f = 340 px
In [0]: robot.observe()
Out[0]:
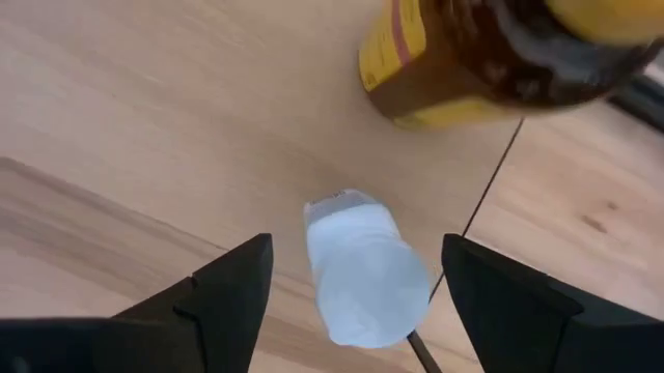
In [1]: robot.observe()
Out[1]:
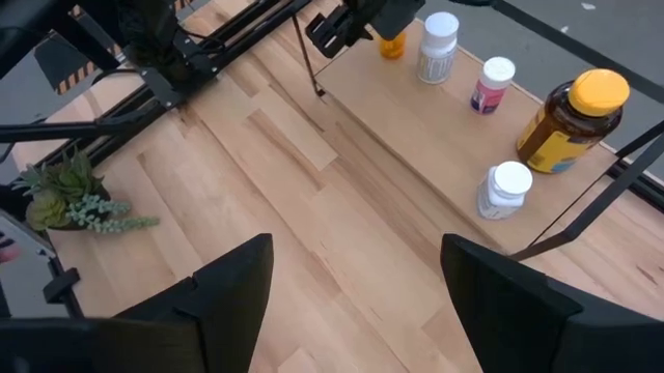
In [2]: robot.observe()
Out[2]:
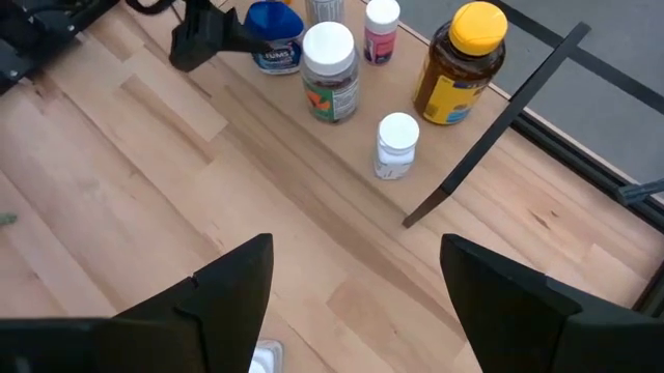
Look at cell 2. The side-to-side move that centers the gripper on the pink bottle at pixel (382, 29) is 4.9 cm right.
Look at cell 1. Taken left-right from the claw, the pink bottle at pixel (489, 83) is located 19.5 cm right.
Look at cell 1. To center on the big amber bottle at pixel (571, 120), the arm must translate right.
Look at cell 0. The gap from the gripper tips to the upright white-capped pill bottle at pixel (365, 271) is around 0.9 cm.
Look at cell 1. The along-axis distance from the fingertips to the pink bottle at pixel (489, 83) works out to 35.3 cm.
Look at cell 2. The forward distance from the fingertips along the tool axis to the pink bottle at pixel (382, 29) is 32.6 cm.
